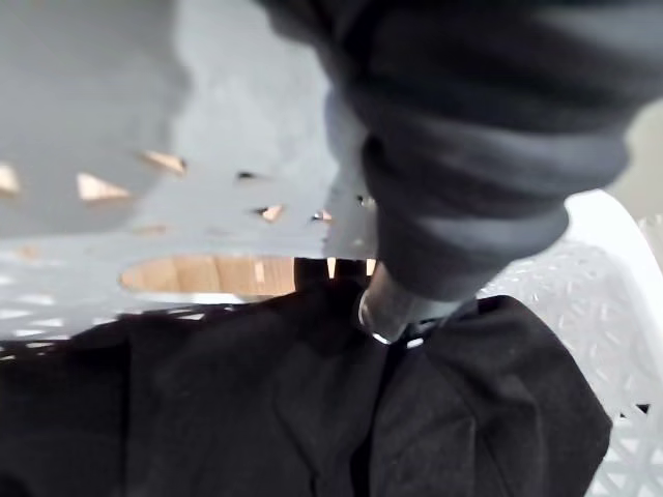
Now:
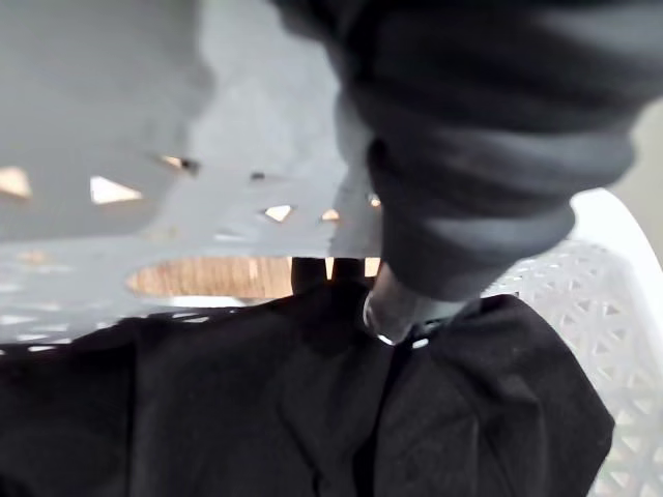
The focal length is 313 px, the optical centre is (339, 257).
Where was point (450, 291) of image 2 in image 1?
on the gripper
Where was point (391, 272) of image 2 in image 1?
on the gripper
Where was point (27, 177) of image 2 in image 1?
moved
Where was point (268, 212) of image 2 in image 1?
moved
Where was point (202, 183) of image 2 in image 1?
moved
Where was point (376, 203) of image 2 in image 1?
moved
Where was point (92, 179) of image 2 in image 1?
moved
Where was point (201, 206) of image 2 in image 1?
moved
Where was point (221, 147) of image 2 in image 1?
moved
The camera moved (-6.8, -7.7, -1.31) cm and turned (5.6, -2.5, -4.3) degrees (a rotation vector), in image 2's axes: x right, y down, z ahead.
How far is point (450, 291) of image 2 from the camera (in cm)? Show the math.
Match in image 1: it moves with the camera, so can't triangulate
Depth by eye ≈ 7.7 cm
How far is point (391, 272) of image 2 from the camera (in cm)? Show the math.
Match in image 1: it moves with the camera, so can't triangulate
Depth by eye ≈ 8.2 cm
